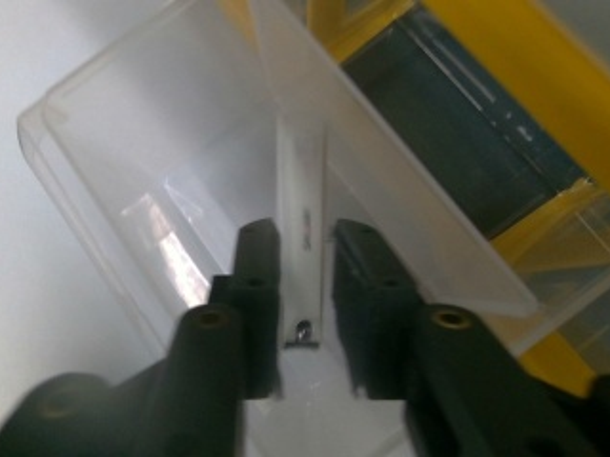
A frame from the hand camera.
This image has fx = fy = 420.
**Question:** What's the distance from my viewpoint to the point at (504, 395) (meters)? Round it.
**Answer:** 0.05 meters

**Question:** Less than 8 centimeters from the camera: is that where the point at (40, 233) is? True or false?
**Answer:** False

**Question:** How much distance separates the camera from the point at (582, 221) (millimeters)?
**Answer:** 192 millimeters

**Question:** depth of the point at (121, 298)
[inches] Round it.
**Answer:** 8 inches

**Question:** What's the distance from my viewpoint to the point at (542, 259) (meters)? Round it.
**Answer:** 0.19 meters

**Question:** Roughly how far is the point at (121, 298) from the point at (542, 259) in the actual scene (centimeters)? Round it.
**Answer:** 19 centimeters

